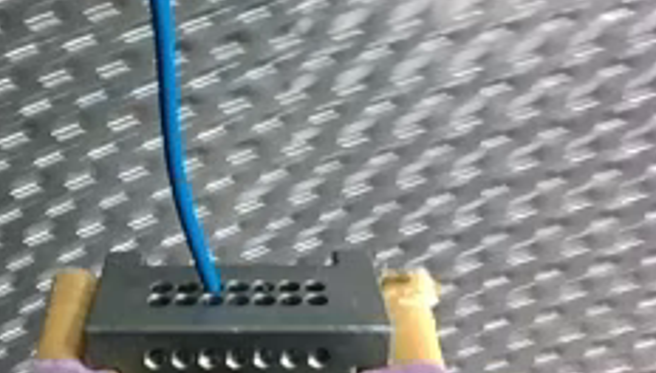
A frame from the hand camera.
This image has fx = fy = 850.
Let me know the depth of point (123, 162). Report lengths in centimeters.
~30 centimeters
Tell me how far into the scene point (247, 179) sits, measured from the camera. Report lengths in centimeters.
~31 centimeters
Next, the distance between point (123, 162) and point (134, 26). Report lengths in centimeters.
~5 centimeters
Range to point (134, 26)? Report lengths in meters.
~0.28 meters
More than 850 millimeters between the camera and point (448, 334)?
no
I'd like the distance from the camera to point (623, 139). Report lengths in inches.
~13 inches
